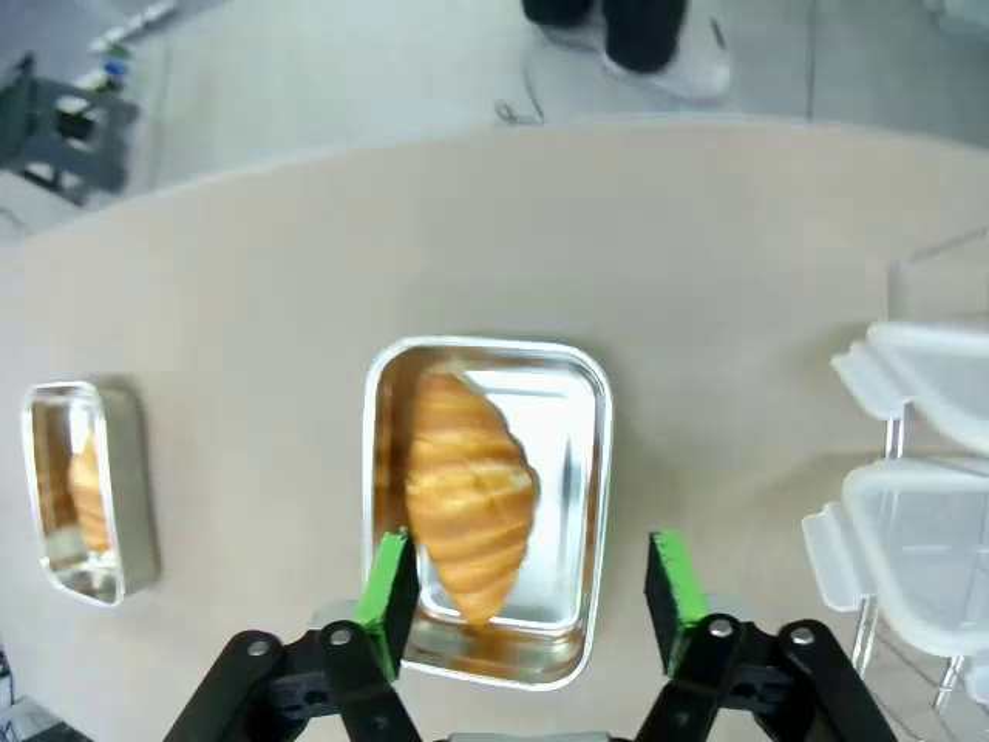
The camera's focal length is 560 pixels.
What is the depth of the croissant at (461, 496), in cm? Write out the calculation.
True size ≈ 7.3 cm
Edges: (405, 496), (536, 496)
Size in pixels = 536 - 405 = 131 px
Depth = focal length · true size / size in pixels = 560 · 7.3 / 131 = 31.2 cm
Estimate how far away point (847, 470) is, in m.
0.28
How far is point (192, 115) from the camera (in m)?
1.44
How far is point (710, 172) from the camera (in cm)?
29.8
